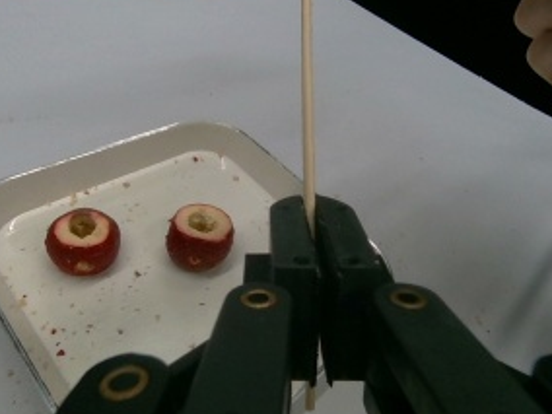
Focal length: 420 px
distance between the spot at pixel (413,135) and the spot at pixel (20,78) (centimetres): 28
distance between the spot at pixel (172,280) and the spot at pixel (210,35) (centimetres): 26
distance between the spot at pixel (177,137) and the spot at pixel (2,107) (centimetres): 11
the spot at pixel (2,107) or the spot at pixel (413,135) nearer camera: spot at pixel (2,107)
